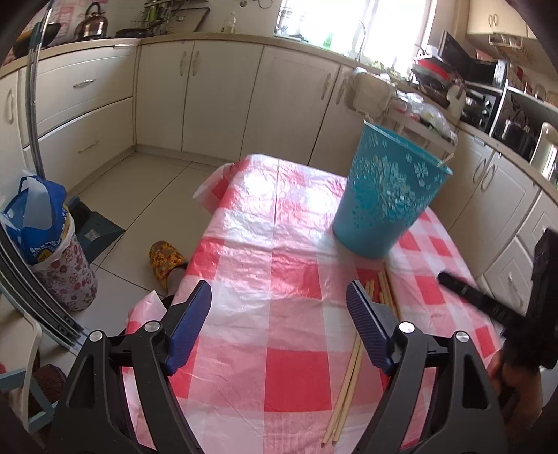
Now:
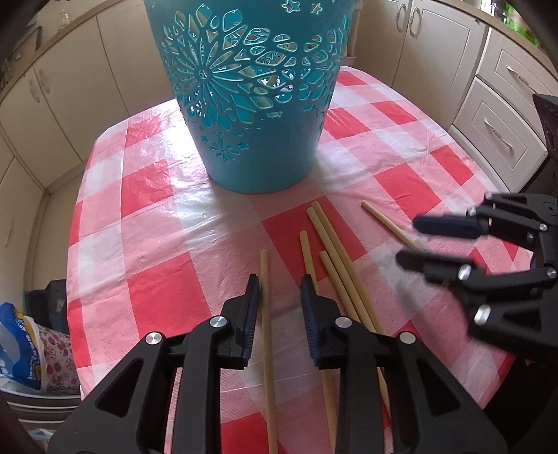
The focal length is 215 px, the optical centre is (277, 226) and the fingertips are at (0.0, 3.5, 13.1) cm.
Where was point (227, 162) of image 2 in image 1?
[356, 229]
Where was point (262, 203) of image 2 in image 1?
[357, 259]
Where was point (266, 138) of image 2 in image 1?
[381, 228]
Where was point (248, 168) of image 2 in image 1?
[363, 238]
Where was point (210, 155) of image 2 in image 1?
[348, 221]
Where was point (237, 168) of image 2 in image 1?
[357, 235]
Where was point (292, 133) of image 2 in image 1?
[391, 233]
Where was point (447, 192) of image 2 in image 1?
[449, 300]
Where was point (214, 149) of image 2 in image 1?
[355, 220]
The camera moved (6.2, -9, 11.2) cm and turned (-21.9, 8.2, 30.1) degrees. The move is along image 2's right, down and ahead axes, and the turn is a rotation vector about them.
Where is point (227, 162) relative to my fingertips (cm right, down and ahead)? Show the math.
In image 1: (356, 229)
Lens distortion: too large to triangulate
Estimated depth ≈ 13.8 cm
Right of the camera ≈ -3.4 cm
Down from the camera ≈ -4.4 cm
Offset = (right, down, depth) − fingertips = (-3.4, -4.4, 13.8) − (0.0, 3.5, 13.1) = (-3.4, -7.9, 0.7) cm
Between the fingers? no
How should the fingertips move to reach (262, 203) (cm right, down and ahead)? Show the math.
In image 1: (357, 259)
Lens distortion: small
Without the rotation = (357, 259) rotated by (21.9, -8.2, -30.1) degrees = (312, 142)
Parallax in y = 142 − 203 = -61 px
Pixels from centre = 142 − 226 = -84 px
Depth = (focal length × move down − pixels from centre × move ahead) / parallax = (215 × (-9) − (-84) × 11.2) / (-61) = (-1935 − (-940.8)) / (-61) = -994.2 / (-61) = 16.3 cm
Right of the camera = (x − centre x) × depth / focal length = (262 − 277) × 16.3 / 215 = -1.1 cm
Down from the camera = (y − centre y) × depth / focal length = (203 − 226) × 16.3 / 215 = -1.7 cm
Offset = (right, down, depth) − fingertips = (-1.1, -1.7, 16.3) − (0.0, 3.5, 13.1) = (-1.1, -5.2, 3.2) cm
Between the fingers? no
